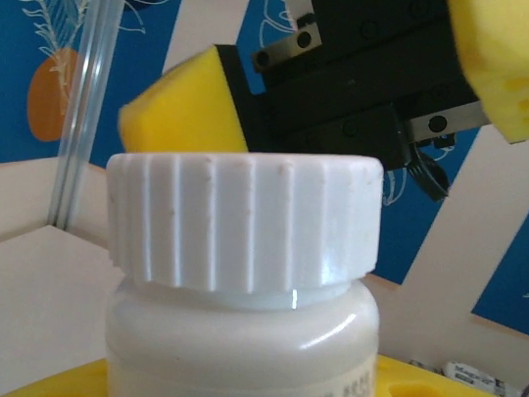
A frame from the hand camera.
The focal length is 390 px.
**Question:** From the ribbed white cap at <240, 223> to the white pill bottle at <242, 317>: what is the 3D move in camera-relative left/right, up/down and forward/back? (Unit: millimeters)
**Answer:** right by 0; down by 12; forward by 3

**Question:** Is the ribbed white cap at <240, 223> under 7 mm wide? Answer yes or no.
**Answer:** No.

